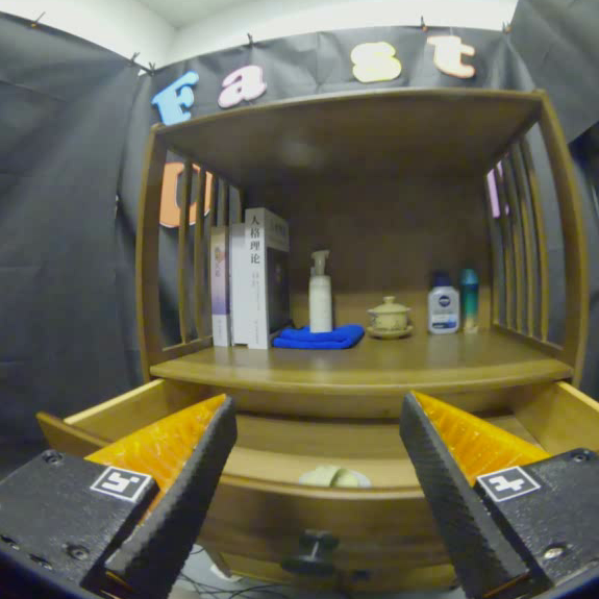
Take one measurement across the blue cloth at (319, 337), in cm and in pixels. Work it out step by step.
True size ≈ 15.0 cm
Edges: (274, 341), (361, 335)
Apparent size = sqrt((361 - 274)^2 + (341 - 335)^2) = 87 px
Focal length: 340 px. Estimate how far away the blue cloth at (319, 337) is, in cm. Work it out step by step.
Distance from the camera = focal length * true size / apparent size = 340 * 15.0 / 87 = 58.6 cm
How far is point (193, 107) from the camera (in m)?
1.165
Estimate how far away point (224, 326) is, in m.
0.554
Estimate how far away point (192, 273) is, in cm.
54.8
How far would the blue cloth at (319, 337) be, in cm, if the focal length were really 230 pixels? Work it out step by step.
Distance from the camera = focal length * true size / apparent size = 230 * 15.0 / 87 = 39.7 cm
